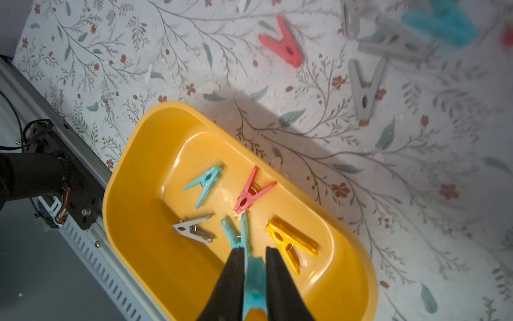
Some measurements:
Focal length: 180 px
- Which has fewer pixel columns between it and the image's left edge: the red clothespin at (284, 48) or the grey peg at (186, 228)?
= the grey peg
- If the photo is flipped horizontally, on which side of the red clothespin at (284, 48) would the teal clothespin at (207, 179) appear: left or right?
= right
